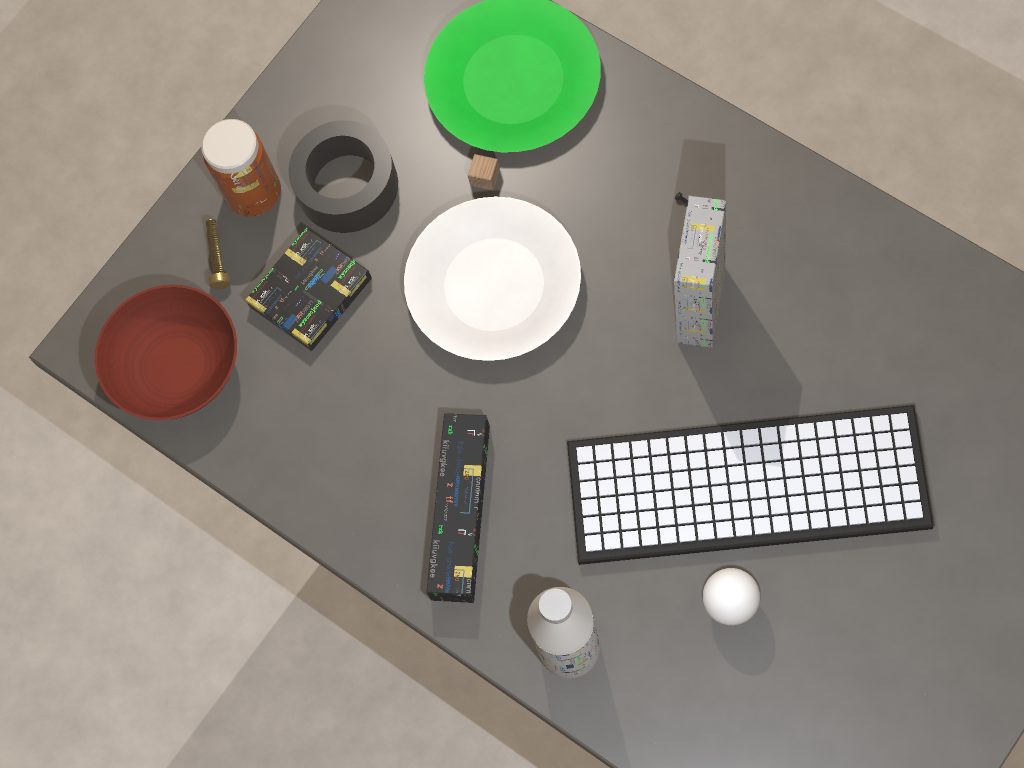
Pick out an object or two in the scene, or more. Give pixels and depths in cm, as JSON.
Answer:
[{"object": "keyboard", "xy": [748, 485], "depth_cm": 197.5}, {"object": "cube", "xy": [483, 172], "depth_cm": 211.2}]

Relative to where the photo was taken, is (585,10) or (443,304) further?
(585,10)

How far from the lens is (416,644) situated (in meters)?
2.833

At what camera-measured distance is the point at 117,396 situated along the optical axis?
2057 millimetres

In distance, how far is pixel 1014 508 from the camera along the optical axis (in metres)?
1.954

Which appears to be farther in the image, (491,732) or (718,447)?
(491,732)

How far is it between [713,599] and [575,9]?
1516 millimetres

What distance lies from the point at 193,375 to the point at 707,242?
580 mm

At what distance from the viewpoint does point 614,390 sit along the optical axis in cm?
203.9

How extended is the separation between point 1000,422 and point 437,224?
0.629m

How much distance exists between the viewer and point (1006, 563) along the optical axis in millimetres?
1936

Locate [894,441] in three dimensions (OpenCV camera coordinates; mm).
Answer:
(389, 59, 1976)

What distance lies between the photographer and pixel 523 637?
77.09 inches

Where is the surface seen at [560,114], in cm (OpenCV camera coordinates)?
(5.4, -29.8, 214.5)

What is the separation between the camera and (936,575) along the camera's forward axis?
1.939 metres

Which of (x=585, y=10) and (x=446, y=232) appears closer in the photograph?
(x=446, y=232)

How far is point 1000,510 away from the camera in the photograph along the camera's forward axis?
1.955 meters

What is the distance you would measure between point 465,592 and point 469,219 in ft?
1.381
